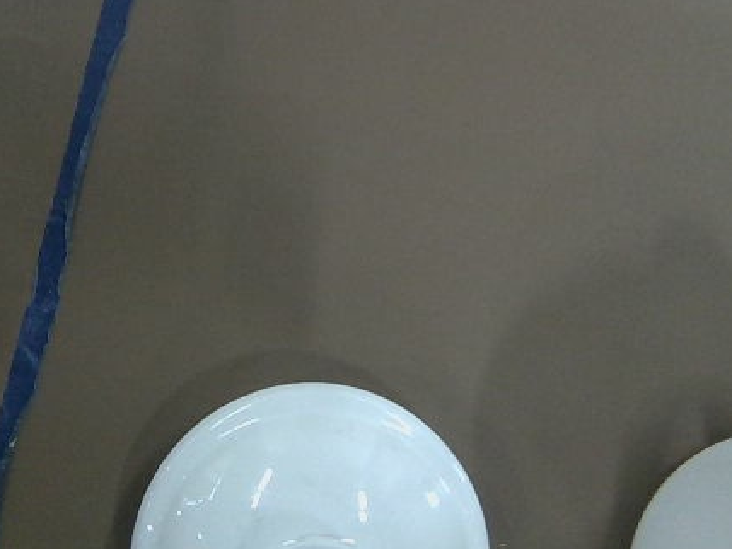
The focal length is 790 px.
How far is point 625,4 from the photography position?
0.873 ft

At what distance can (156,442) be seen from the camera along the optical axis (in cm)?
24.8

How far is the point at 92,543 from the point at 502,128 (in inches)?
7.31

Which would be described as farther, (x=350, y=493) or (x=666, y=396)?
(x=666, y=396)

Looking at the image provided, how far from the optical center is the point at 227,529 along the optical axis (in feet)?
0.77

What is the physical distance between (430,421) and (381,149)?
9.0 cm

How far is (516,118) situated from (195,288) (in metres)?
0.12

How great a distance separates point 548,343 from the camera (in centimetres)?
26.3

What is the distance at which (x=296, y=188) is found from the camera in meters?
0.25

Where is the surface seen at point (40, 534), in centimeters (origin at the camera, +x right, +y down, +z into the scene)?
(-10.1, 8.1, 24.4)

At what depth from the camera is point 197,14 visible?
0.821 ft

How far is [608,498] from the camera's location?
26.5cm

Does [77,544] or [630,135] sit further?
[630,135]

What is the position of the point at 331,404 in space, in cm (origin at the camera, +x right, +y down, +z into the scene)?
(-1.1, 4.0, 24.4)

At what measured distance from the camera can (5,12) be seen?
0.24 m

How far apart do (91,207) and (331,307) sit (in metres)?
0.08

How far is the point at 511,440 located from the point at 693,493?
2.19 inches

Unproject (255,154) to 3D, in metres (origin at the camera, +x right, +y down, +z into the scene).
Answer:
(-0.036, -0.039, 0.252)

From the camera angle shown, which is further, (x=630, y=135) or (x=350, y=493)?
(x=630, y=135)

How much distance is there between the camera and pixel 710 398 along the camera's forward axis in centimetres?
26.9

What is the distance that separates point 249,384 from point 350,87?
0.332 ft
